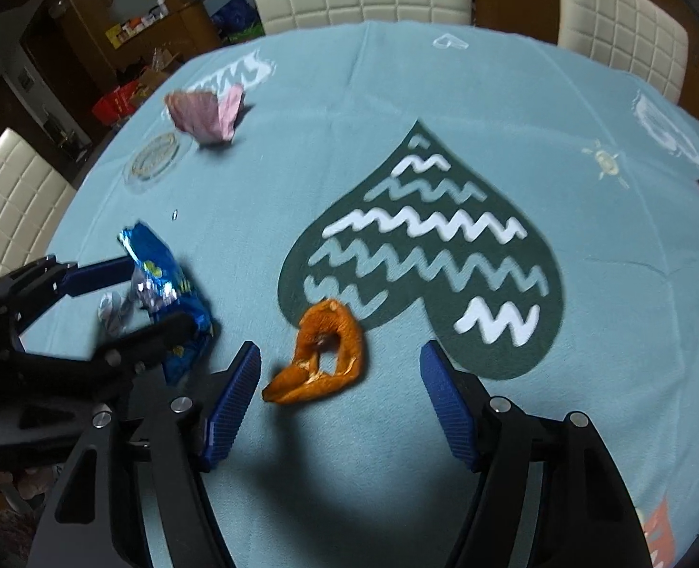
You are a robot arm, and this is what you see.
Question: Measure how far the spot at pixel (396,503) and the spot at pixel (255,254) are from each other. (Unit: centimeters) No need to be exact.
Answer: roughly 15 cm

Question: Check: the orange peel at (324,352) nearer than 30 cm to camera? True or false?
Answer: true

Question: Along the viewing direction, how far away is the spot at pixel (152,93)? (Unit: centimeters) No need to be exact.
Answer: Maybe 148 cm.

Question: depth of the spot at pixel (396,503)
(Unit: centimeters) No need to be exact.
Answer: Approximately 10 cm.

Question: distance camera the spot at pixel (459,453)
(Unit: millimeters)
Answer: Depth: 68 mm.

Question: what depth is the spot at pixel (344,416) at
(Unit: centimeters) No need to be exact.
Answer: It's 12 cm away.

